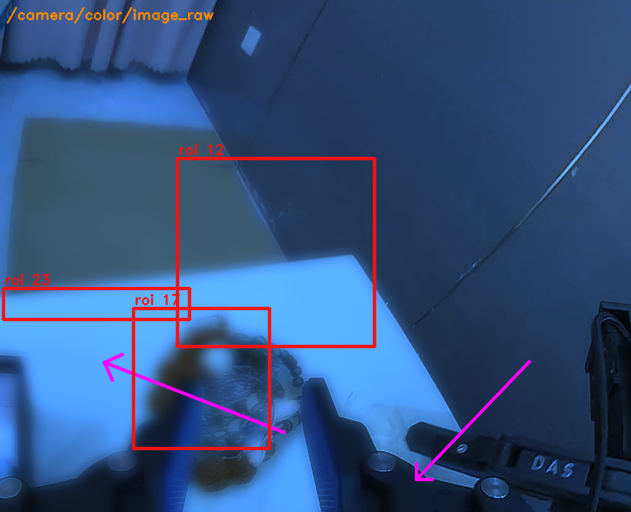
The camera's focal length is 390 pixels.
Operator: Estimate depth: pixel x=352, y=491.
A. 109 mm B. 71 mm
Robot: B
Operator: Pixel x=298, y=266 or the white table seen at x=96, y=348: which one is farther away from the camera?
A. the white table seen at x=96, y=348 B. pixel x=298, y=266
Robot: B
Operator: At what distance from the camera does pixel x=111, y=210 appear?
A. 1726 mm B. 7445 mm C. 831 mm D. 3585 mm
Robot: C
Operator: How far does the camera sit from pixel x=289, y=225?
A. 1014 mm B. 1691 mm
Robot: A
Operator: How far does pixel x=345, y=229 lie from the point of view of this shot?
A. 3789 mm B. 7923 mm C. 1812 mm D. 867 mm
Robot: D
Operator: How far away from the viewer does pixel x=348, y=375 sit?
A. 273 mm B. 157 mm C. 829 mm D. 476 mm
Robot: A
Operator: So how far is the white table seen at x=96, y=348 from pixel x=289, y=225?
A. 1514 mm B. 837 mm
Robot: B
